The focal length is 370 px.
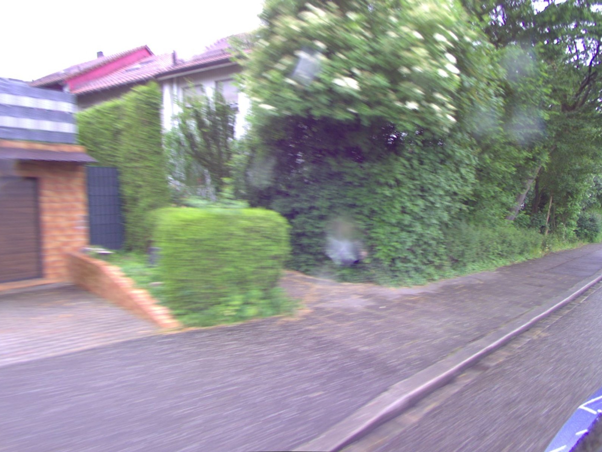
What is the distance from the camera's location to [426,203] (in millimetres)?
7042

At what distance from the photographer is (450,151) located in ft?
22.9

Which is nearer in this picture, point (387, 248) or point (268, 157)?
point (387, 248)

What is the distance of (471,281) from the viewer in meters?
7.98

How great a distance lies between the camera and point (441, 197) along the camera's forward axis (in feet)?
23.8

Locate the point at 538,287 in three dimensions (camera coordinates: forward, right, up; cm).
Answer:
(782, 489, -122)

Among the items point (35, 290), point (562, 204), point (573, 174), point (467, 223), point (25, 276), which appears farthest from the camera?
point (562, 204)

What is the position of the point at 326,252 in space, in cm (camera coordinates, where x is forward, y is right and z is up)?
(792, 53, -53)

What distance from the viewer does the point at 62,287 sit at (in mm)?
6896

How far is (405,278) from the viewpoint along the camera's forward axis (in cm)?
737

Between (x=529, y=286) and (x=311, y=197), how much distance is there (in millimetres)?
4864

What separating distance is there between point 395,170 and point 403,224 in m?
1.41

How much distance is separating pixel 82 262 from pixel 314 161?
4.87 meters

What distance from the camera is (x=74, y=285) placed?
7038 millimetres

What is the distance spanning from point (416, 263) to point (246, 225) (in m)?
4.59

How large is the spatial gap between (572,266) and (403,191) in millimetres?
8428

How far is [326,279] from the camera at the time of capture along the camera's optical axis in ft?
24.5

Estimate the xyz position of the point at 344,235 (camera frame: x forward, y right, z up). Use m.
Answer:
(7.39, 0.85, -0.18)

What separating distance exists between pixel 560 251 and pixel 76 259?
1810 cm

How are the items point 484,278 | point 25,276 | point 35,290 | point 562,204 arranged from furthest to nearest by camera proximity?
point 562,204, point 484,278, point 25,276, point 35,290

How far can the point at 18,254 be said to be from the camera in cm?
726

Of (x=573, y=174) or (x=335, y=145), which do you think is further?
(x=573, y=174)

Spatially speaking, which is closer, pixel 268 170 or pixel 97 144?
pixel 268 170
